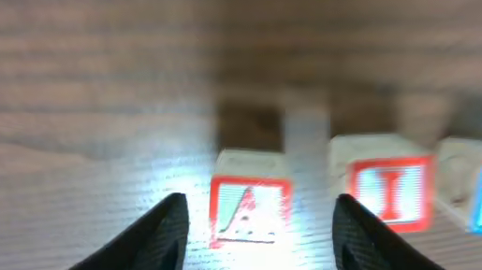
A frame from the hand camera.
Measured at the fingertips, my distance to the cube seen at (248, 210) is 18 millimeters.
